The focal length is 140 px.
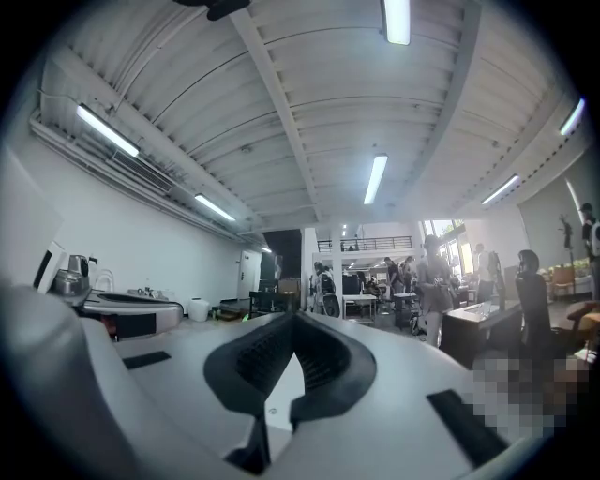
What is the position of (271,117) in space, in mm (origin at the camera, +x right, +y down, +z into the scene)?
(-308, -1404, 1285)

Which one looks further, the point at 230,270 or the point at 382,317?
the point at 230,270

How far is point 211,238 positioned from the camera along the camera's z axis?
380.8 centimetres

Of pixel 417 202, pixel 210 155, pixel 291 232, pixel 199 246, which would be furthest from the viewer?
pixel 291 232

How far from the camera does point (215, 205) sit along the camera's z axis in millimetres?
2455

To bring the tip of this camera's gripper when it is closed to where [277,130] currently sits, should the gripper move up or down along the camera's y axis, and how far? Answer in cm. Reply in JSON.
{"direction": "up", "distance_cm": 140.7}

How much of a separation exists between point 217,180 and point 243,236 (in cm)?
251.7

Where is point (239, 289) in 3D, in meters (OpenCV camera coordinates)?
(-2.161, 1.744, 4.819)

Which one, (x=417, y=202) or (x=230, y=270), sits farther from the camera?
(x=230, y=270)

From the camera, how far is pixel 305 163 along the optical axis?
6.043ft

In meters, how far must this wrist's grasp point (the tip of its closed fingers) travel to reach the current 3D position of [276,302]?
3.500

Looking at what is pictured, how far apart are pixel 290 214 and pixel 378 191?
2185 mm

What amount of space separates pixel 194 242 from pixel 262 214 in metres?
1.956

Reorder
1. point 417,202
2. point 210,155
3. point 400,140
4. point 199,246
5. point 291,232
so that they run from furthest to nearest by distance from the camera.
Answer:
1. point 291,232
2. point 199,246
3. point 417,202
4. point 210,155
5. point 400,140

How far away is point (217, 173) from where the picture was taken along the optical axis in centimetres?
212.1

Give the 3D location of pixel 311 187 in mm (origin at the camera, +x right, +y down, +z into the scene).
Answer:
(227, -949, 2360)

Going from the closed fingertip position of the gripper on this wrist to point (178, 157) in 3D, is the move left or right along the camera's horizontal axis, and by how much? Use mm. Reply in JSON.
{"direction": "left", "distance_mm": 1743}

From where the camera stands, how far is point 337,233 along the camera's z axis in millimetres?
3432

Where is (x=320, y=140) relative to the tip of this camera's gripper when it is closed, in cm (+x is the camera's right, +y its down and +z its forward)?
(28.3, -135.6, 147.2)

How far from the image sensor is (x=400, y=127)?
1.221 metres

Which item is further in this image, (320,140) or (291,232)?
(291,232)

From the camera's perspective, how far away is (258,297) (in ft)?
10.193

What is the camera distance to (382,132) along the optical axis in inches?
53.05

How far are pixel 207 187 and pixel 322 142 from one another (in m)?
2.245

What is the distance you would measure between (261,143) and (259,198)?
1.361 m

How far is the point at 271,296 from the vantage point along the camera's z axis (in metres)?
3.059

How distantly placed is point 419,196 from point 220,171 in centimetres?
397.0
